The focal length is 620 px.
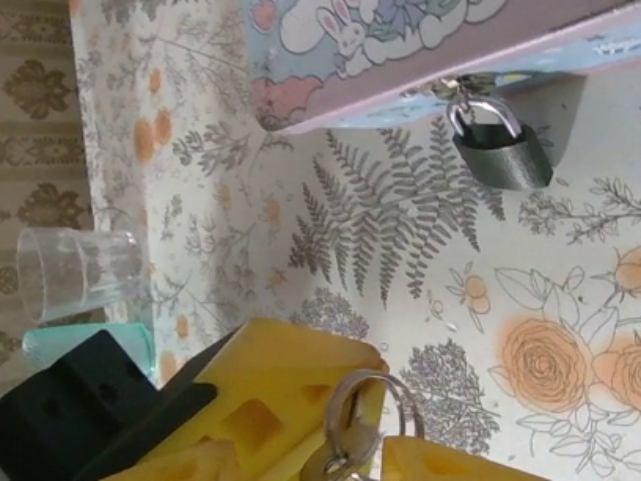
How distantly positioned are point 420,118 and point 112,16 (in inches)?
15.01

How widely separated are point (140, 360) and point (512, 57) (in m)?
0.46

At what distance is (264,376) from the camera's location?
13.6 cm

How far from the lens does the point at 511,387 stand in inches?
10.57

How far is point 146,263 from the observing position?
546 millimetres

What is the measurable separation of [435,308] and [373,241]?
2.00 inches

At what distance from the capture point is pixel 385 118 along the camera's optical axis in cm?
27.2

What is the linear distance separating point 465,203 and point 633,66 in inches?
3.46

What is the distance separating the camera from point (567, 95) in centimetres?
23.5

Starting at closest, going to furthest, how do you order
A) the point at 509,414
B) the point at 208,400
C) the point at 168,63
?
1. the point at 208,400
2. the point at 509,414
3. the point at 168,63

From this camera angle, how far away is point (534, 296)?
0.26 m

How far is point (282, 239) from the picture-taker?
15.19 inches

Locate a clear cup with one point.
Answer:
[79,291]

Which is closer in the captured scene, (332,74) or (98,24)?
(332,74)

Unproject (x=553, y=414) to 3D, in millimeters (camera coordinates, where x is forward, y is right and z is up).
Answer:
(254, 96, -71)

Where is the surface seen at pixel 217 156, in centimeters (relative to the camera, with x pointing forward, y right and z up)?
(43.5, -7.3, 6.0)

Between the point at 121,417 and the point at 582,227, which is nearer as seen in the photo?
the point at 121,417

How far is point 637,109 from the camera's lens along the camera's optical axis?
0.22 metres
